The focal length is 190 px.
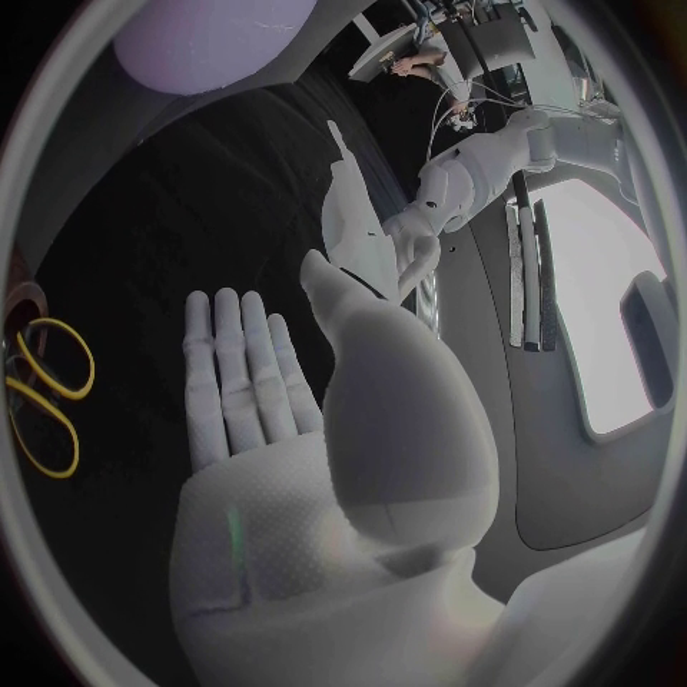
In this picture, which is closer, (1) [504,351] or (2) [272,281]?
(2) [272,281]

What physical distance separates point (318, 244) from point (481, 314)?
136.3 centimetres

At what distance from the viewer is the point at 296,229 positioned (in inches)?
31.14

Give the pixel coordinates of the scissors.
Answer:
[46, 404]

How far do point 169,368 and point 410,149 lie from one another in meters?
3.07

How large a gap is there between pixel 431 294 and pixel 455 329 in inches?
16.64

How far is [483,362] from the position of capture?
1182mm

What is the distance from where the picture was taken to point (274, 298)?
0.66 meters

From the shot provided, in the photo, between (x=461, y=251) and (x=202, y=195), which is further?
(x=461, y=251)

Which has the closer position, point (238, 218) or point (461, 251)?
point (238, 218)

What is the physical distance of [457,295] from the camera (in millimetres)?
1558

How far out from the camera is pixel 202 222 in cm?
47.1

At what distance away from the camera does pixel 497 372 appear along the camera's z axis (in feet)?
3.53

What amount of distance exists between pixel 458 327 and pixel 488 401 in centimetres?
57.4

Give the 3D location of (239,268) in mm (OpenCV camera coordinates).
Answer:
(-321, -195, 567)

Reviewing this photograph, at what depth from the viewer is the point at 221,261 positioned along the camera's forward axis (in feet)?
1.69

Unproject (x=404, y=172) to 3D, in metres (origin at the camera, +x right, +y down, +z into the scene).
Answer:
(0.959, -1.966, 2.274)

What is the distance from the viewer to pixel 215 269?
0.50m
